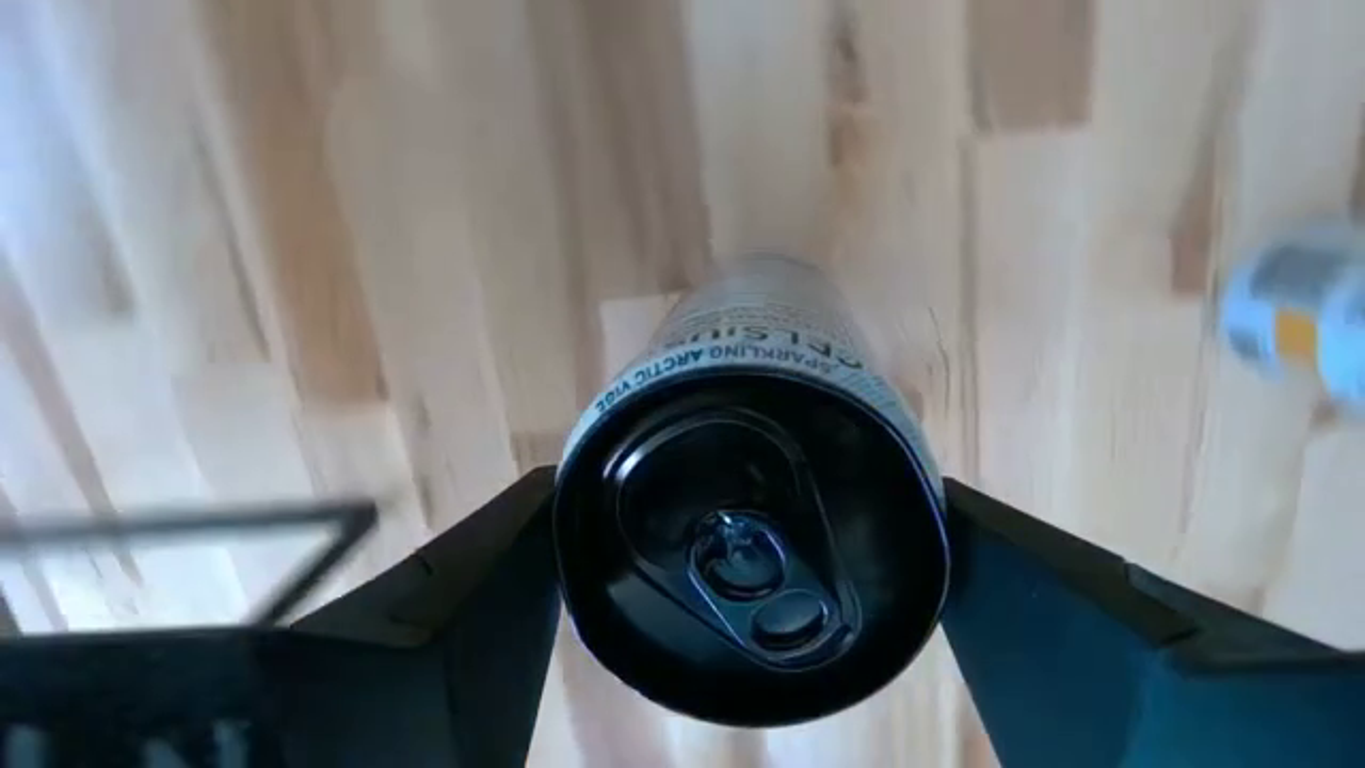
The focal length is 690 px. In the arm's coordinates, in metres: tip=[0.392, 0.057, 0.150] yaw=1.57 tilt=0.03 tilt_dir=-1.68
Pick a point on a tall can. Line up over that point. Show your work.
Tall can: at (751, 506)
Where the gripper would land: (763, 500)
Gap right in the image ≈ -0.003 m
Gap up in the image ≈ 0.008 m
Image right, in the arm's axes = (cos(yaw), sin(yaw)) = (cos(1.57), sin(1.57)) = (0.001, 1.000)
Image up, in the arm's axes = (-sin(yaw), cos(yaw)) = (-1.000, 0.001)
Move = gap right · image right + gap up · image up = -0.003 · (0.001, 1.000) + 0.008 · (-1.000, 0.001) = (-0.008, -0.003) m
Target = tip + move = (0.392, 0.057) + (-0.008, -0.003) = (0.384, 0.054) m
Distance to move = √((-0.008)² + (-0.003)²) = 0.009 m
Already lined up (within 0.02 m)? 0.009 < 0.02, so yes
